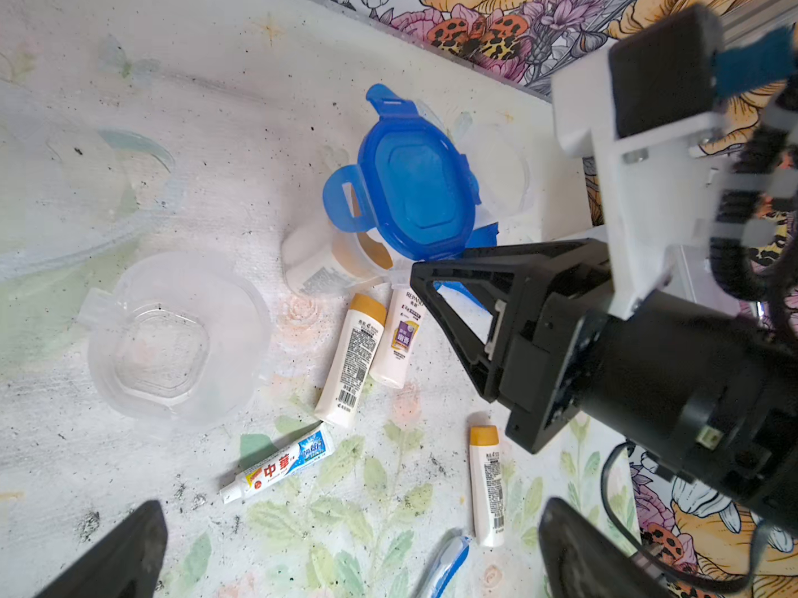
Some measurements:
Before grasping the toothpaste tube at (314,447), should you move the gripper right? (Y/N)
N
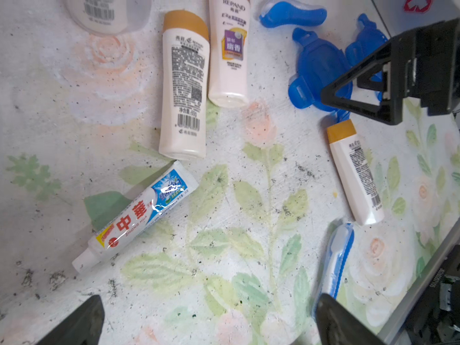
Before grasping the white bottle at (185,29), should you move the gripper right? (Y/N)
N
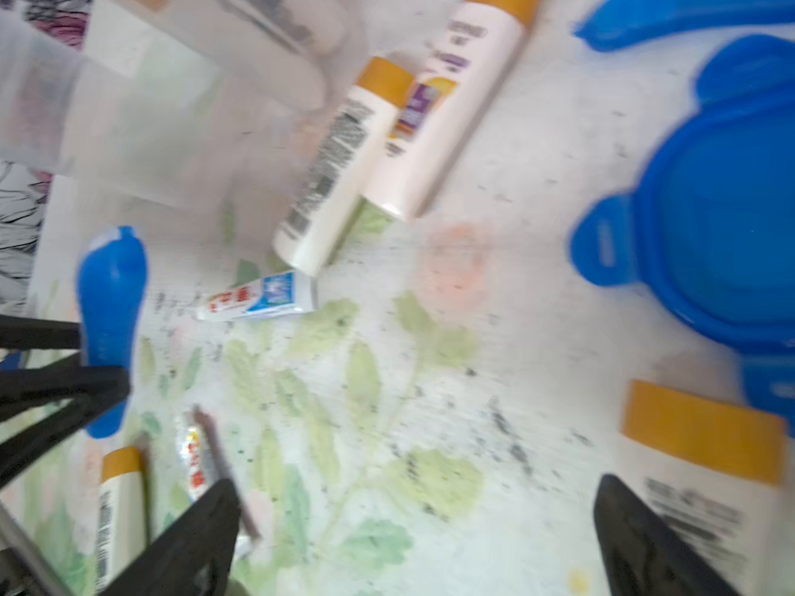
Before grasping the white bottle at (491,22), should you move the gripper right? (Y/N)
Y
